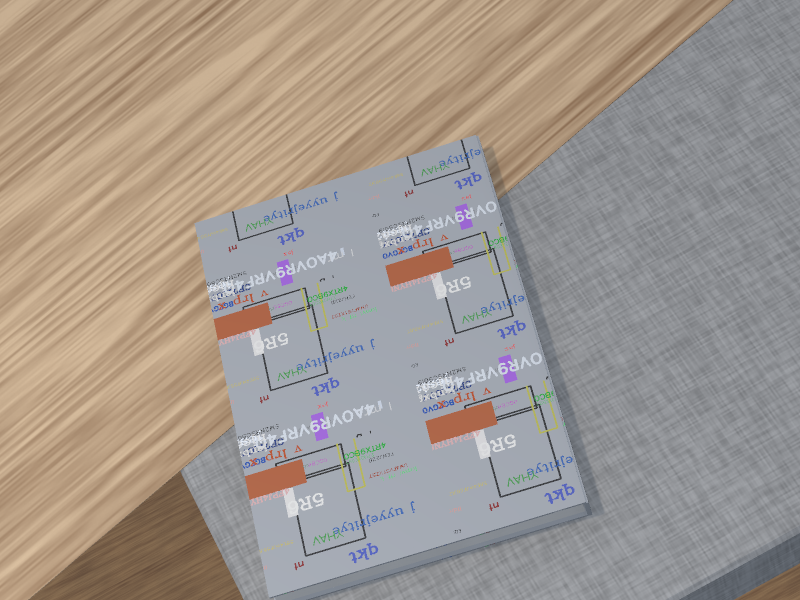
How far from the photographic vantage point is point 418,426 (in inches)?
39.24

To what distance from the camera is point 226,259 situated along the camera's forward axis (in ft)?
3.509

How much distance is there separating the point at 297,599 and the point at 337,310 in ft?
0.456

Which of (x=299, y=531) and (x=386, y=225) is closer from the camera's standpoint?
(x=299, y=531)

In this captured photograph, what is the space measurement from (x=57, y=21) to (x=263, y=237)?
0.204 metres

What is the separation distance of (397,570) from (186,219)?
0.740 ft

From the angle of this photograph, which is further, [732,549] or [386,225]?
[386,225]

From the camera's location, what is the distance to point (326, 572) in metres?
0.968

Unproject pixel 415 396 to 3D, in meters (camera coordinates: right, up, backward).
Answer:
(0.007, -0.042, -1.005)

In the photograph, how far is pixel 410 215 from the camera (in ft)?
3.476

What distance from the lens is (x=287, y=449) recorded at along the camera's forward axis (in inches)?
39.58

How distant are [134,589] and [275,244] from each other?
0.935m

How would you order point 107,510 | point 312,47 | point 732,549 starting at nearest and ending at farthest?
1. point 732,549
2. point 107,510
3. point 312,47

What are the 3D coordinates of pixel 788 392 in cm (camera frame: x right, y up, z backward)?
(16.6, -3.9, -97.9)

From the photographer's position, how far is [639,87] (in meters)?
1.086

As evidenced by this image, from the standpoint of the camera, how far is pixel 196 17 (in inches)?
46.21

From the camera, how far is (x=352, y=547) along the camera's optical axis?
971 millimetres

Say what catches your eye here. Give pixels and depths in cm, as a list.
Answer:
- book (385,374): 101.5 cm
